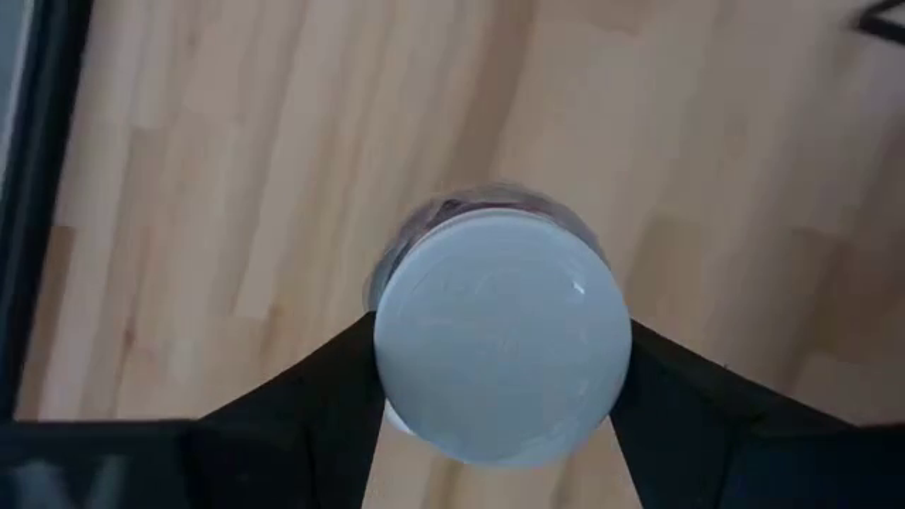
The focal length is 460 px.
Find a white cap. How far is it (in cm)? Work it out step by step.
Pixel: (504, 330)
Endpoints: (396, 272), (609, 407)
Size in pixels = √((609 − 396)² + (407 − 272)²) = 252 px
Actual size ≈ 4.9 cm
Depth = focal length × actual size ÷ size in pixels = 460 × 4.9 ÷ 252 = 8.9 cm
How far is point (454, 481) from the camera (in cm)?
33.0
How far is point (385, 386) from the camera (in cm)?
8.7
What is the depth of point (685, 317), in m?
0.316
